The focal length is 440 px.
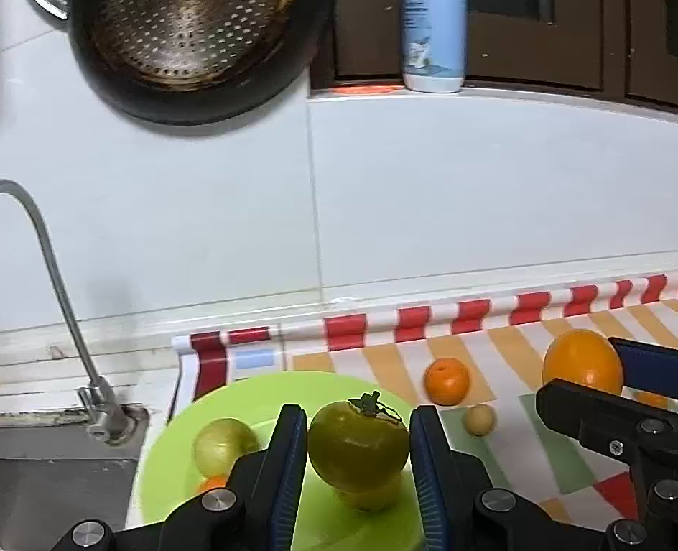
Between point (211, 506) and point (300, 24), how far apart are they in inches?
13.15

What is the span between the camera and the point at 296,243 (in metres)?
0.420

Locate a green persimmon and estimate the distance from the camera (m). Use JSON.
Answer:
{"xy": [358, 445], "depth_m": 0.111}

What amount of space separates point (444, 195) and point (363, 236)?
3.53 inches

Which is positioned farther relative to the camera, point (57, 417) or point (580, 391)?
point (57, 417)

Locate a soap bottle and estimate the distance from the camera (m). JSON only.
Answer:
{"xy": [433, 26], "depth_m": 0.352}

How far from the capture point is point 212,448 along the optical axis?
27.3 cm

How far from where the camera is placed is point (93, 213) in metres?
0.375

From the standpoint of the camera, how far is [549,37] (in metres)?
0.421

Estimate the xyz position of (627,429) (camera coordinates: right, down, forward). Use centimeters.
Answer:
(8.2, 4.3, 10.1)

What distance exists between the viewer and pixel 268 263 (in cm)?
42.4

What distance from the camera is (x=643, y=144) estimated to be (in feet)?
1.371

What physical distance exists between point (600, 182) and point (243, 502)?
1.646ft

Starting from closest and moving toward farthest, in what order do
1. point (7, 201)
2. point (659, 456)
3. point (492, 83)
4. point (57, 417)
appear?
point (659, 456) → point (7, 201) → point (57, 417) → point (492, 83)

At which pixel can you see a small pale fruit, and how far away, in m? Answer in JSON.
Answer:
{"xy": [480, 419], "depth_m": 0.321}

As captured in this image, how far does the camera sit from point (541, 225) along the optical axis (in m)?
0.448

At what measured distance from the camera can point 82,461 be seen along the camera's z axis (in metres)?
0.337

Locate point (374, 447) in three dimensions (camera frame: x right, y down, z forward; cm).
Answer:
(0.9, 4.6, 11.1)

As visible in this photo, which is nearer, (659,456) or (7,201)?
(659,456)

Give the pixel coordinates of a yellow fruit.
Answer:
(372, 493)

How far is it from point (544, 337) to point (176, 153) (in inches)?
16.40
